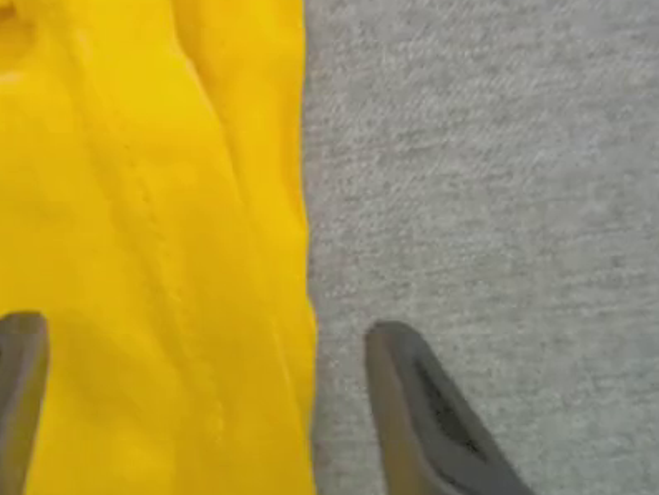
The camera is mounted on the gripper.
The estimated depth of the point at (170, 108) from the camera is four inches.
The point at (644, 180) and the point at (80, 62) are three inches apart.
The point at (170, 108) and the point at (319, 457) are two inches apart.
